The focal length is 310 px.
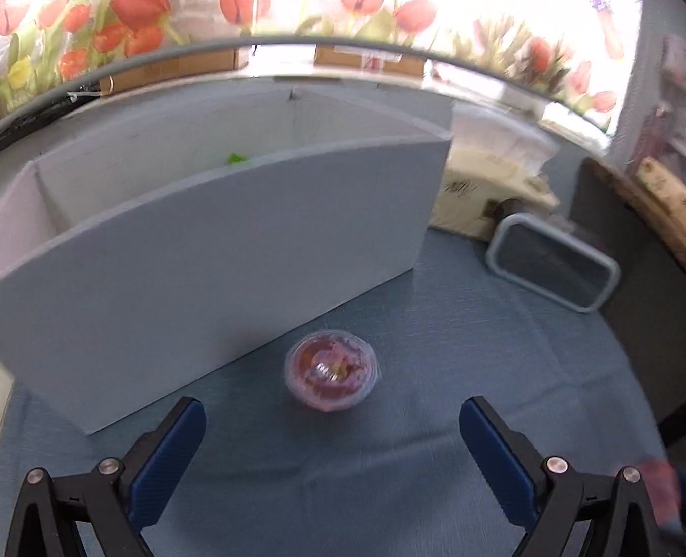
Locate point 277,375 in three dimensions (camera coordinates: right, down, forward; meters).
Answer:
(-0.040, 0.059, 0.180)

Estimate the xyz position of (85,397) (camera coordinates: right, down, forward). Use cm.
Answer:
(-13.7, 5.9, 11.2)

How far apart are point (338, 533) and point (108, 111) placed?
534 mm

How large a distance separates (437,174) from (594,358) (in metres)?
0.225

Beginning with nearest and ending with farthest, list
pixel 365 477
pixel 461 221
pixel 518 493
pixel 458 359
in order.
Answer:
pixel 518 493 → pixel 365 477 → pixel 458 359 → pixel 461 221

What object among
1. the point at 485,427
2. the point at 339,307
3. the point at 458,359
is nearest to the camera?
the point at 485,427

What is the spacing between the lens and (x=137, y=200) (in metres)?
0.092

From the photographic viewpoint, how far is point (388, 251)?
22.5cm

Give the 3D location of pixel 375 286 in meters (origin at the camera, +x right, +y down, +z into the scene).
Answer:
(0.026, 0.006, 0.245)

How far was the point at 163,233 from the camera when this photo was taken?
0.105m

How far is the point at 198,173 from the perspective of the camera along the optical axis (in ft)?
0.932

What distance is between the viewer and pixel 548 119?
52.2 centimetres

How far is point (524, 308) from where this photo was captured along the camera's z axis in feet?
0.820

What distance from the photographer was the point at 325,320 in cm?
21.6

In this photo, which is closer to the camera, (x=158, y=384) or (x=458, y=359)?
(x=158, y=384)

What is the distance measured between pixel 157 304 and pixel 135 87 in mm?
450

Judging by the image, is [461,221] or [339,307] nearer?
[339,307]

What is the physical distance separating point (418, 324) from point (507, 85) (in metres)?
0.462

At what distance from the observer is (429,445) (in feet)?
0.511

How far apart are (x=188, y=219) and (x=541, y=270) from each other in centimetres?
28.7

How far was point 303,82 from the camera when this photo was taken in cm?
35.2

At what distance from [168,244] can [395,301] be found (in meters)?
0.173

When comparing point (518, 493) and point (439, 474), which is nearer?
point (518, 493)
